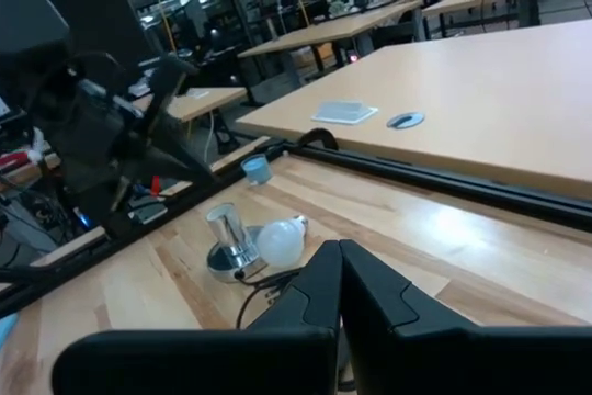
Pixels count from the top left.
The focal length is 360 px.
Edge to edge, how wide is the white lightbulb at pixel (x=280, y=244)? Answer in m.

0.058 meters.

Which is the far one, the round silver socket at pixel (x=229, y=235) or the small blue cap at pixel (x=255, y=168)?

The small blue cap.

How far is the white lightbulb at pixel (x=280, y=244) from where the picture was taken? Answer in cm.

42.9 centimeters.

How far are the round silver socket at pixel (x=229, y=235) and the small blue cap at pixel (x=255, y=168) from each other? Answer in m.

0.246 meters.

